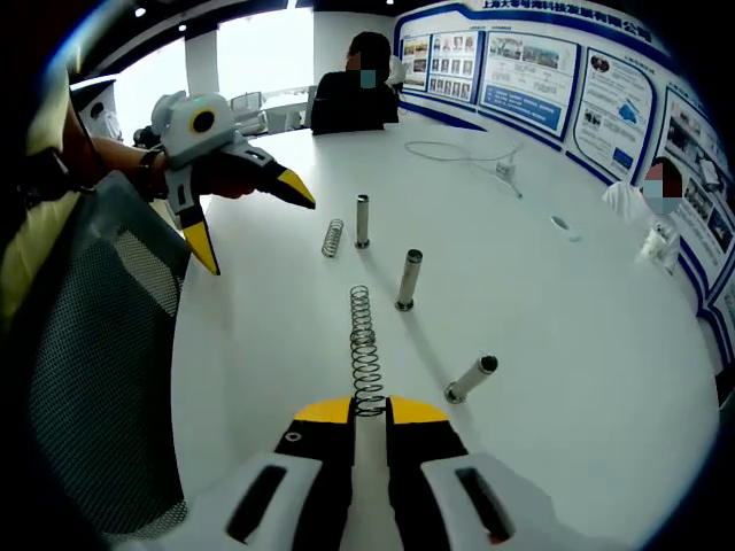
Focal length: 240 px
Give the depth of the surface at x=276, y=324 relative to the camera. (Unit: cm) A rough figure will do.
19 centimetres.

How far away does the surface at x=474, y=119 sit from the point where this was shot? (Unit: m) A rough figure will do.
2.25 metres.

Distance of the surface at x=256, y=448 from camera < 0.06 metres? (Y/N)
N.

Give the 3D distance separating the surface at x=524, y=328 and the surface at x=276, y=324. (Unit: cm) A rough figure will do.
23 centimetres.

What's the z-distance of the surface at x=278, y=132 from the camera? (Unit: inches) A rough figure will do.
72 inches.

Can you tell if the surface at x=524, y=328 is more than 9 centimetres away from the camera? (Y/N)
Y.

